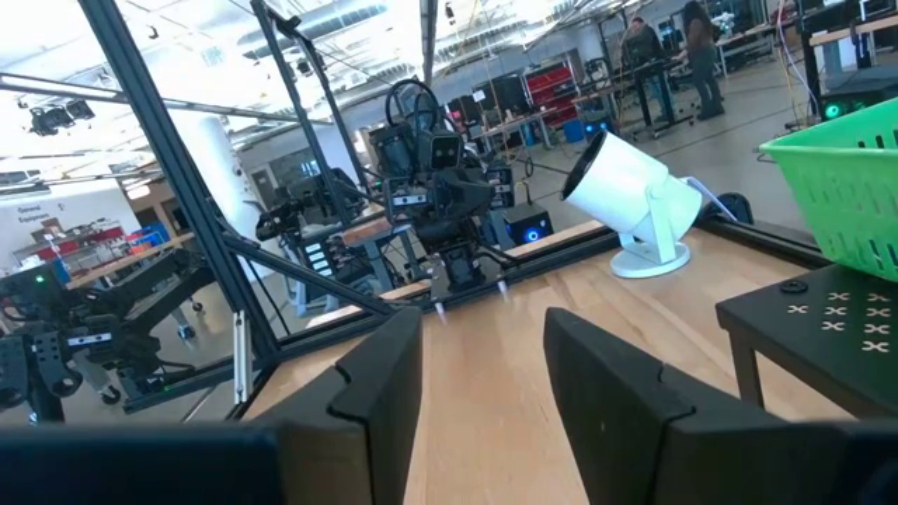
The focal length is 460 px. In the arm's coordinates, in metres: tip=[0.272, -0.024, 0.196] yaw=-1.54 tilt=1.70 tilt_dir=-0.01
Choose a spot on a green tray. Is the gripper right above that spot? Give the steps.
Green tray: pixel (836, 159)
Where the gripper would land: below the picture
Error right in the picture ≈ 0.138 m
Error up in the picture ≈ 0.069 m
Picture right, in the arm's axes = (cos(yaw), sin(yaw)) = (cos(-1.54), sin(-1.54)) = (0.031, -1.000)
Picture up, in the arm's axes = (-sin(yaw), cos(yaw)) = (1.000, 0.031)
Move = error right · picture right + error up · picture up = 0.138 · (0.031, -1.000) + 0.069 · (1.000, 0.031) = (0.073, -0.136) m
New position = tip + move = (0.272, -0.024) + (0.073, -0.136) = (0.345, -0.160) m
Length of the move = √(0.073² + (-0.136)²) = 0.154 m
Lined up (within 0.02 m)? 0.154 ≥ 0.02, so no
